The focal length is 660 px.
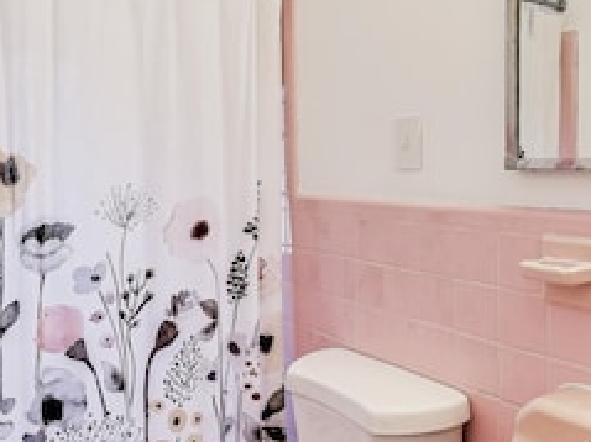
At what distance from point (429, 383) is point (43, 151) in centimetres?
92

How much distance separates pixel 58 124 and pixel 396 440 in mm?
941

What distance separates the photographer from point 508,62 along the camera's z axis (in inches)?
46.5

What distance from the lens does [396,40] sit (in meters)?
1.42

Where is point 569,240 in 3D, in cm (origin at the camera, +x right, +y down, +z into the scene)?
(44, 3, 109)

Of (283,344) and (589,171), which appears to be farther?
(283,344)

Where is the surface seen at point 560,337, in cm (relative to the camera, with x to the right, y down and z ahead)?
(44, 20, 111)

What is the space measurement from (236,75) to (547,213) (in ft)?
2.72

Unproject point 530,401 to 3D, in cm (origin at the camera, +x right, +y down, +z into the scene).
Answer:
(40, 31, 114)

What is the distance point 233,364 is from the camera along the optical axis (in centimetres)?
164

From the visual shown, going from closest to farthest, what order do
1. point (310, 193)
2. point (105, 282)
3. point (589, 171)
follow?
point (589, 171)
point (105, 282)
point (310, 193)

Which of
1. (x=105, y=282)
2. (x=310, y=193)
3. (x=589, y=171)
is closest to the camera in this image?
(x=589, y=171)

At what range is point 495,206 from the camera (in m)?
1.23

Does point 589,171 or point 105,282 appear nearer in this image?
point 589,171

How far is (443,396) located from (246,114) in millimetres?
821

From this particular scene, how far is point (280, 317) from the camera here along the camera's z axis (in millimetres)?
1722

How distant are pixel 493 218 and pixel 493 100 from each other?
21cm

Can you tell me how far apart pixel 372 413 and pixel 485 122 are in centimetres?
58

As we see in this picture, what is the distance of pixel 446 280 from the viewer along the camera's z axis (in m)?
1.31

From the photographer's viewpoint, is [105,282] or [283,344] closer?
[105,282]

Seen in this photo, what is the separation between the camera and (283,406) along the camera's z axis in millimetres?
1708

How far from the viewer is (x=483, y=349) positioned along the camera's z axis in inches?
48.6

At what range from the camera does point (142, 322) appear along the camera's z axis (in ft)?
4.90
